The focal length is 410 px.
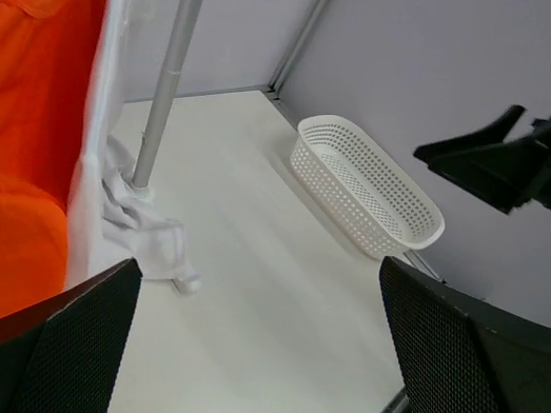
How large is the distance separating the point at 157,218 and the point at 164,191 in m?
0.080

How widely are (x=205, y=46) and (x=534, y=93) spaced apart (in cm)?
62.8

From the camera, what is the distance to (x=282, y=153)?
0.919m

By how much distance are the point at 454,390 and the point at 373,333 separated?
0.648m

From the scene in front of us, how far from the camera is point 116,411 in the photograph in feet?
1.490

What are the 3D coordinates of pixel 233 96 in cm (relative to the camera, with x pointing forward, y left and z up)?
(97.6, 10.0, 26.0)

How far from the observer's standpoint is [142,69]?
77.8cm

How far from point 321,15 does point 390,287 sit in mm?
975

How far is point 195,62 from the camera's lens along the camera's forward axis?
86.2cm

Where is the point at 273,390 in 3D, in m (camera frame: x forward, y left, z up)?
(0.556, 0.003, -0.252)

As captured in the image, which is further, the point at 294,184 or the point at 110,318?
the point at 294,184

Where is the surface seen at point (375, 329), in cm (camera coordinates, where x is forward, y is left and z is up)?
(71.3, -17.3, -21.3)

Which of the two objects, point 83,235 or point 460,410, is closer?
point 460,410

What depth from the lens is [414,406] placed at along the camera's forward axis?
117 mm

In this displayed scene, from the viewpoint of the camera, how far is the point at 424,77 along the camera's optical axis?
2.858 ft

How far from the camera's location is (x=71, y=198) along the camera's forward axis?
1.009ft

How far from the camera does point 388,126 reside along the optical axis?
0.953 m

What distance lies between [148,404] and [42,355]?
453 mm

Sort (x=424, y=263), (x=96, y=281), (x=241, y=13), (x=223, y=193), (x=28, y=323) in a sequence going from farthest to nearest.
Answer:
(x=424, y=263) > (x=241, y=13) > (x=223, y=193) > (x=96, y=281) > (x=28, y=323)

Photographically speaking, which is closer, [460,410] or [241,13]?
[460,410]

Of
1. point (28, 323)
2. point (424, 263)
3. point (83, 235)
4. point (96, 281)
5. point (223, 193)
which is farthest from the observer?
point (424, 263)

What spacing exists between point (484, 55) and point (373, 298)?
19.79 inches

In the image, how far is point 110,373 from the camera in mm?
117
